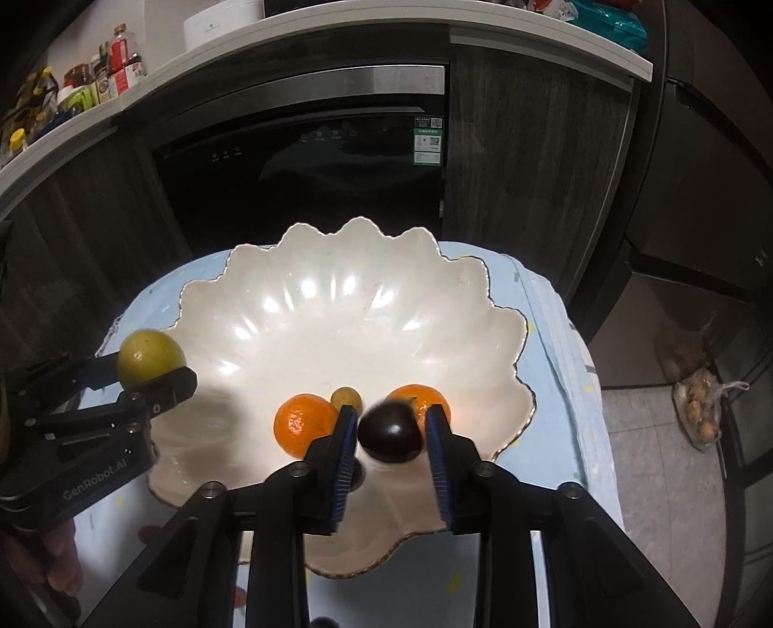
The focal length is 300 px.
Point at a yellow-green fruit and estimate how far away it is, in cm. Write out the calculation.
Pixel: (344, 395)
Opposite edges: (331, 397), (362, 402)
Size in the image = √((362 − 331)² + (402 − 397)²) = 31 px
Actual size ≈ 2.2 cm
Depth = focal length × actual size / size in the image = 300 × 2.2 / 31 = 21.3 cm
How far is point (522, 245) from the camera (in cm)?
53.0
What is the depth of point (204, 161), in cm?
41.8
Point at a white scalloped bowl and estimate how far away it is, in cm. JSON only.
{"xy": [361, 308], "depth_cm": 27.5}
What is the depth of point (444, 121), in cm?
37.0
